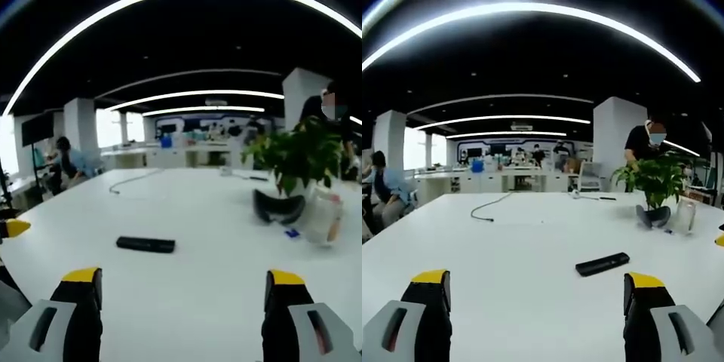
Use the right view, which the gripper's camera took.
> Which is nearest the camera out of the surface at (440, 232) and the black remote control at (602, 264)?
The black remote control at (602, 264).
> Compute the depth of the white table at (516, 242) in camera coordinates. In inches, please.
18.0 in.
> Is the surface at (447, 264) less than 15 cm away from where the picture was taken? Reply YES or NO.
NO.
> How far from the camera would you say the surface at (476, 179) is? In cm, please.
257.8 cm.
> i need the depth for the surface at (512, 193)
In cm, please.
112.6 cm.
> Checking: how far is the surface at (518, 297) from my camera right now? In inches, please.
9.4 in.
